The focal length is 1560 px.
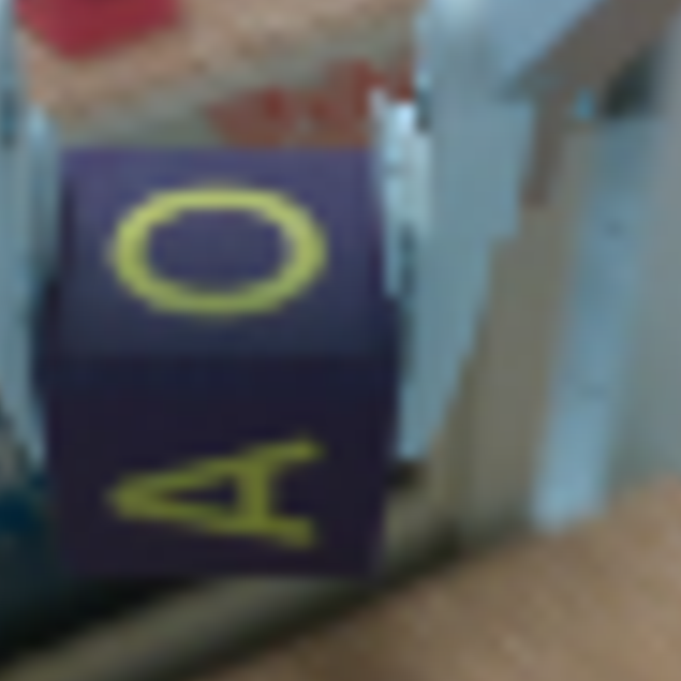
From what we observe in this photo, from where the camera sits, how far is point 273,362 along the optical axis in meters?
0.163

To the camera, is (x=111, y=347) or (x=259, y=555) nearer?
(x=111, y=347)

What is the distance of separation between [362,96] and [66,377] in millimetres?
238

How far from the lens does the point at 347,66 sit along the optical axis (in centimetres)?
39.1

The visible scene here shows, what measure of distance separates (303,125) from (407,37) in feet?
0.116

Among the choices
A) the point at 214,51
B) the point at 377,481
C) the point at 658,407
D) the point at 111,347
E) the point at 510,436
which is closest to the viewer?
the point at 111,347

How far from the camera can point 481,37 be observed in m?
0.143

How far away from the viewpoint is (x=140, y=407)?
0.167m

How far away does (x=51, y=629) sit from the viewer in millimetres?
345

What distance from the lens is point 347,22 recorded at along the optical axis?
0.383 m

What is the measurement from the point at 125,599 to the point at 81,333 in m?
0.203

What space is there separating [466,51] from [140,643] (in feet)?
1.218

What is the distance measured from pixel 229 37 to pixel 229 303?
0.219 meters

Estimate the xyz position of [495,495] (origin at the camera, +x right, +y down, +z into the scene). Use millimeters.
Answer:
(52, 53, 528)

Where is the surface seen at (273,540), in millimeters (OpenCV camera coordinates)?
(-8, 25, 192)

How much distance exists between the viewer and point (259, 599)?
0.505 m

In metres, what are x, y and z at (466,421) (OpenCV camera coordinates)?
(0.040, 0.026, 0.493)

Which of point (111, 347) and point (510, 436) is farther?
point (510, 436)

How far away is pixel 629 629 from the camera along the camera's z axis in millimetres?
525

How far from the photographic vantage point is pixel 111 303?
0.165 metres

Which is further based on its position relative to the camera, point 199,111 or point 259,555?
point 199,111

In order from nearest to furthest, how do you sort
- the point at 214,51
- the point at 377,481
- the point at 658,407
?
the point at 377,481 → the point at 214,51 → the point at 658,407

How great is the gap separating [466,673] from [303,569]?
32.6 centimetres
